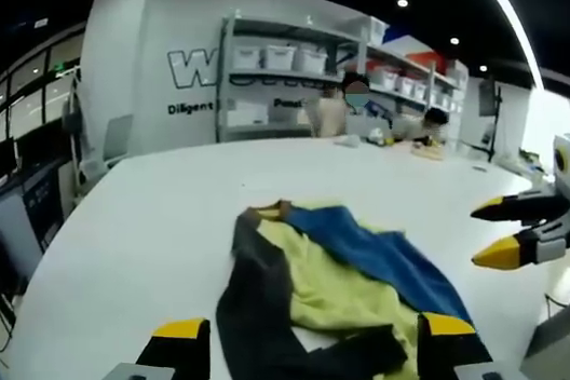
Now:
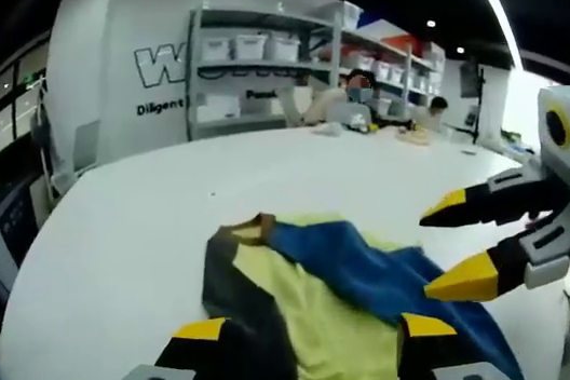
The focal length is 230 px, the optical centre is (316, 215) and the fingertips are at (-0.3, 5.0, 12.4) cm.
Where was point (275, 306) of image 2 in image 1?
[284, 256]
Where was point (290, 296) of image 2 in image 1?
[296, 252]
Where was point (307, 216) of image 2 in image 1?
[315, 202]
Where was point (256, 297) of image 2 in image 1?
[271, 252]
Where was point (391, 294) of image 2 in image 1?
[370, 257]
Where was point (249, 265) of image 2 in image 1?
[269, 232]
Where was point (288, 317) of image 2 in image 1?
[292, 264]
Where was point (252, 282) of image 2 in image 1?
[269, 241]
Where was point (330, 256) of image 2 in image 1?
[329, 230]
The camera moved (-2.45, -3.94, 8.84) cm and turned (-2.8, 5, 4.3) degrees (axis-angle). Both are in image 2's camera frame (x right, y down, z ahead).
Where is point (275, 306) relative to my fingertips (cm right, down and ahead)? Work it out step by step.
Match in image 1: (284, 256)
Lens distortion: too large to triangulate
Depth ≈ 18.7 cm
Right of the camera ≈ -3.5 cm
Down from the camera ≈ 7.9 cm
From the fingertips = (right, down, depth) − fingertips = (-3.5, 7.9, 18.7) − (-0.3, 5.0, 12.4) = (-3.2, 2.9, 6.3) cm
Between the fingers? no
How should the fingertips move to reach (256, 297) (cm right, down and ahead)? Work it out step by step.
Match in image 1: (271, 252)
Lens distortion: too large to triangulate
Depth ≈ 19.5 cm
Right of the camera ≈ -5.5 cm
Down from the camera ≈ 7.4 cm
From the fingertips = (right, down, depth) − fingertips = (-5.5, 7.4, 19.5) − (-0.3, 5.0, 12.4) = (-5.2, 2.4, 7.1) cm
Between the fingers? no
